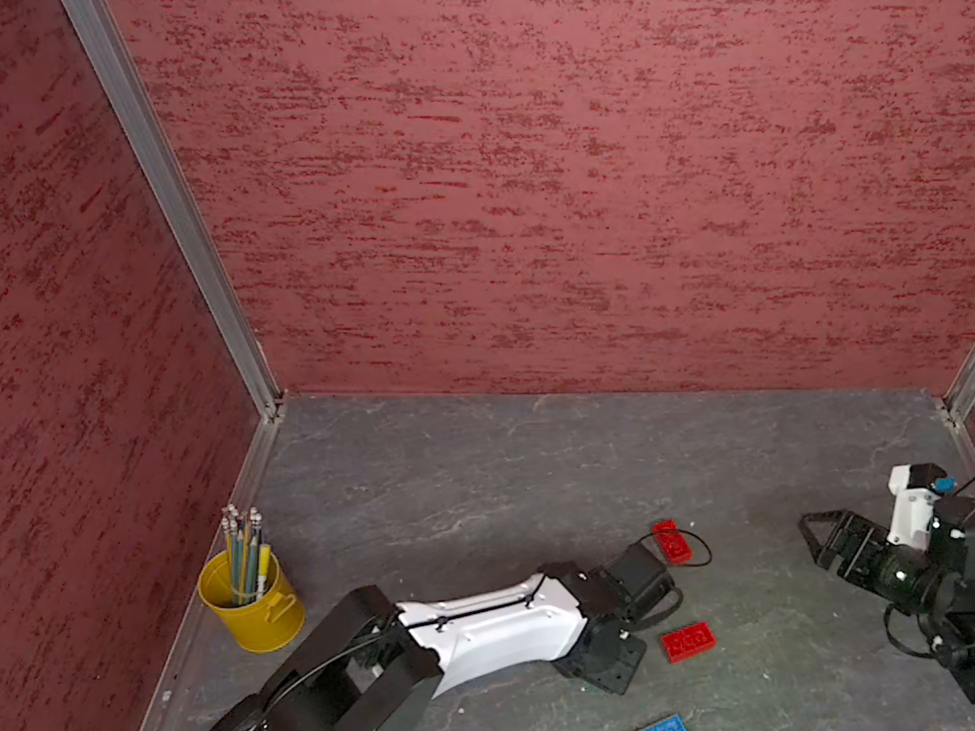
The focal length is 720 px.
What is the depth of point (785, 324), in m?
1.14
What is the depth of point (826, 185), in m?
0.96
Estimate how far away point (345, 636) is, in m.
0.50
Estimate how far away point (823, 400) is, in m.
1.24
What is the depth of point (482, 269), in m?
1.06
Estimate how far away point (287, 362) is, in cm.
121.7
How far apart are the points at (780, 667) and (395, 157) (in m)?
0.83
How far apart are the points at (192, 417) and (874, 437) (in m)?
1.06
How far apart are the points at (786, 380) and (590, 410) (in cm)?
34.0
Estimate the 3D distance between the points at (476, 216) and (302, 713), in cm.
72.6
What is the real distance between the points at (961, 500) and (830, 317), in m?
0.53
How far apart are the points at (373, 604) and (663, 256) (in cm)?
72.0
